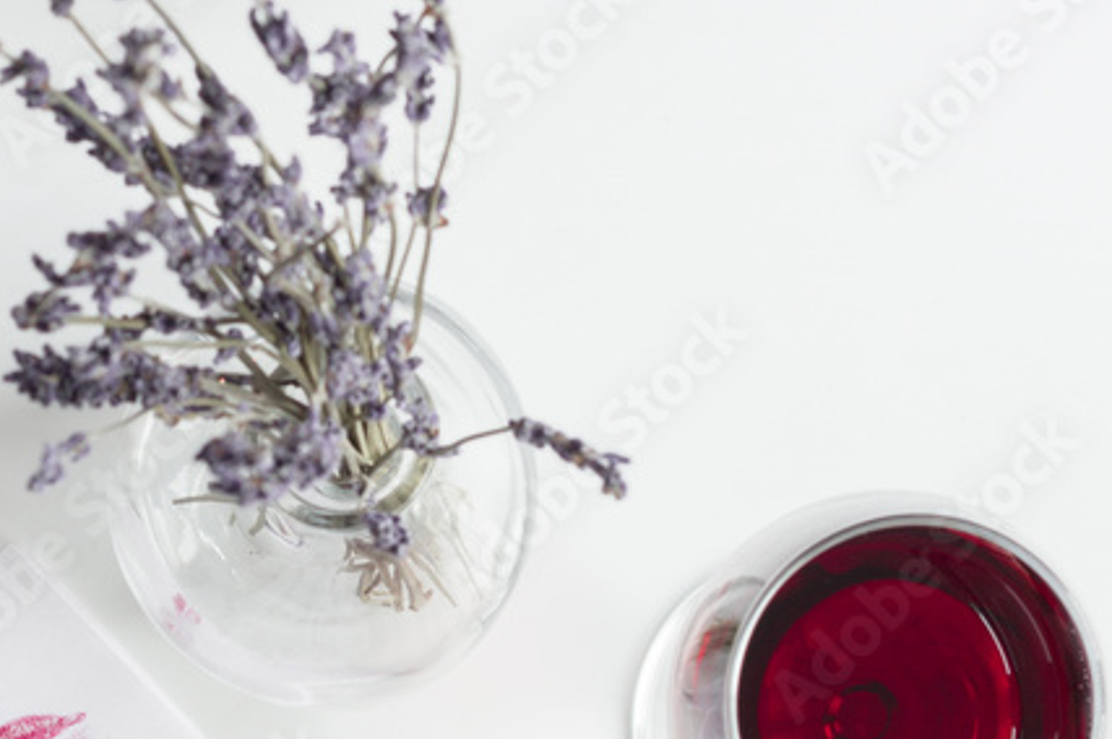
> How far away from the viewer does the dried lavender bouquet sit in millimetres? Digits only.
400
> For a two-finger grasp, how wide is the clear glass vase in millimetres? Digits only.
81
